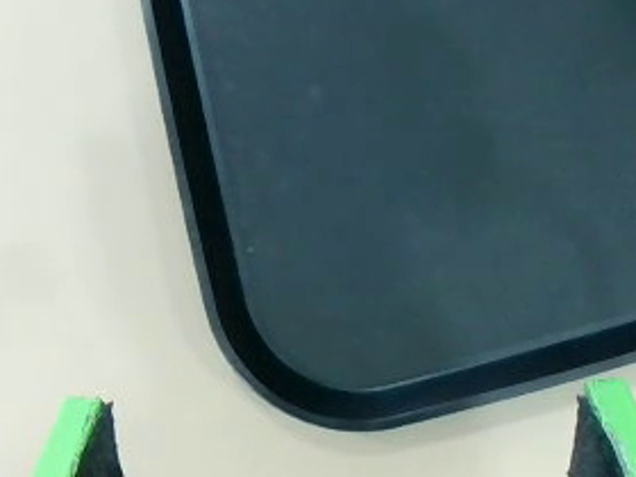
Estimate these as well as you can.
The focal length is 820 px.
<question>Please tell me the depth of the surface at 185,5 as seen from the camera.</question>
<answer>12.9 in</answer>
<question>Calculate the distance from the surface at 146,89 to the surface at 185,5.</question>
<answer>1.5 in</answer>
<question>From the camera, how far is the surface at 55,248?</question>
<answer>12.9 in</answer>
